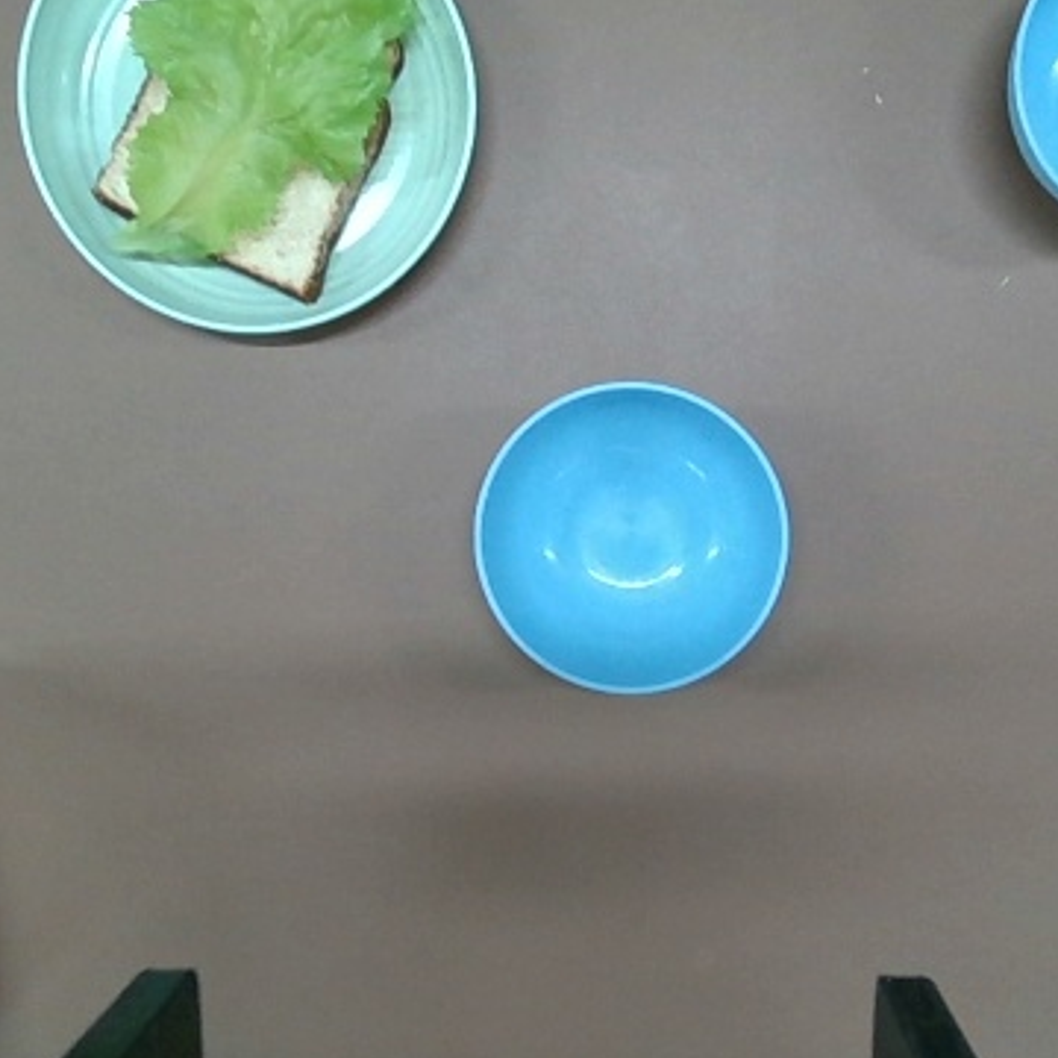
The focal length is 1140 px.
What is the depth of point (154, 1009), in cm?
13.6
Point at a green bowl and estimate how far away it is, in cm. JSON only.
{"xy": [80, 72], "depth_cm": 51.8}
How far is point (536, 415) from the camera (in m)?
0.492
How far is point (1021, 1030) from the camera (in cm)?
57.8
